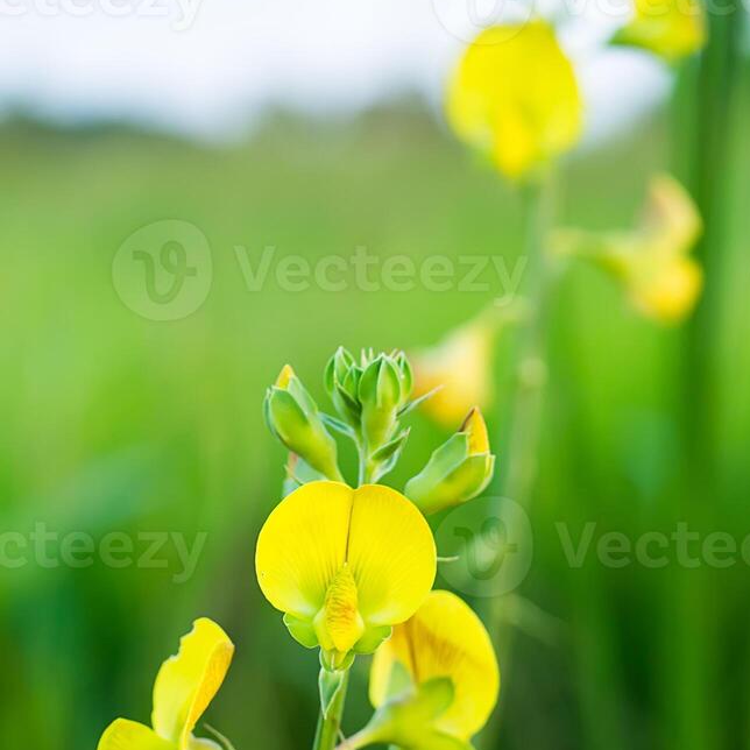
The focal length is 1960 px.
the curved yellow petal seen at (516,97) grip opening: 19 mm
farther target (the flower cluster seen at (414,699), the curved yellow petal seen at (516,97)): The curved yellow petal
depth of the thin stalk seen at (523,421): 282 mm
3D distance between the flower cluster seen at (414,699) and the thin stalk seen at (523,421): 98 mm
